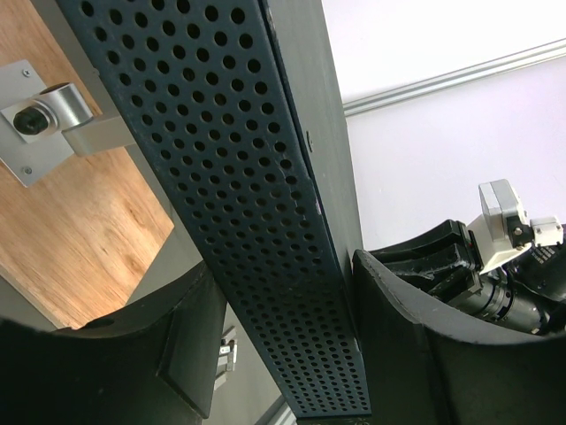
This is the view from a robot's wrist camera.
Find the distance between the point at (325, 260) and the camera.
=> 0.106 m
The point at (526, 327) is how far from the point at (128, 123)?
=> 0.404 m
Using depth, how far is the point at (464, 119) from the point at (304, 176)?
=> 0.922 m
Verify: the point at (304, 176) has smaller depth from the camera than the point at (526, 327).
=> yes
dist the point at (477, 150) to the point at (325, 260)?
=> 0.891 m
How much larger is the depth of the point at (477, 150) than that of the point at (432, 275)?
=> 0.526 m
i need the depth for the point at (464, 119)
=> 0.865 m
